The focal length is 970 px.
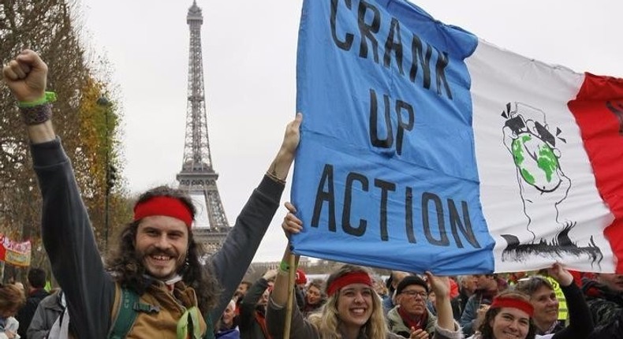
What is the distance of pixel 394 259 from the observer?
4.43 metres

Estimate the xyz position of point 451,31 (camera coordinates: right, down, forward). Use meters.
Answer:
(0.81, -0.80, 5.60)

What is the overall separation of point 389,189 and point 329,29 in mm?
810

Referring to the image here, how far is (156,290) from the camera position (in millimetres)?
3393

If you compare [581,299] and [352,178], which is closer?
[352,178]

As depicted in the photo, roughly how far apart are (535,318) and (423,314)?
1.10 m

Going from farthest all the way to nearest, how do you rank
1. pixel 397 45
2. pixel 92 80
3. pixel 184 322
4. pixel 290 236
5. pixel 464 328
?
pixel 92 80 → pixel 464 328 → pixel 397 45 → pixel 290 236 → pixel 184 322

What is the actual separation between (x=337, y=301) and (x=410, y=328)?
167cm

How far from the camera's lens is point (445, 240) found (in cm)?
486

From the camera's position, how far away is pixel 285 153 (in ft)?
13.5

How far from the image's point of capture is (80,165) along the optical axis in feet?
105

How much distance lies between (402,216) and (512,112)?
5.60 feet

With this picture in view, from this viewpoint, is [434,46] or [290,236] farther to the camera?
[434,46]

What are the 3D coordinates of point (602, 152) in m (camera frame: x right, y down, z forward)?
(1.93, -0.11, 6.42)

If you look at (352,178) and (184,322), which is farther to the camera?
(352,178)

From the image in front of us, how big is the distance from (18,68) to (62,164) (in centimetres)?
33

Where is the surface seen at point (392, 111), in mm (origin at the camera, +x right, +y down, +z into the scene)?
(406, -291, 4867)

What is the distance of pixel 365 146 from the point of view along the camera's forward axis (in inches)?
180

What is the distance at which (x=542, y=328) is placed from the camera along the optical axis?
20.1ft

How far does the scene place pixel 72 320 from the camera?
3.26m

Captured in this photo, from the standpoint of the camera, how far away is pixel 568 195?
19.7 ft

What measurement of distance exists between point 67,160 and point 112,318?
0.57 m

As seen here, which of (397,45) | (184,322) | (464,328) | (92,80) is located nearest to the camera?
(184,322)
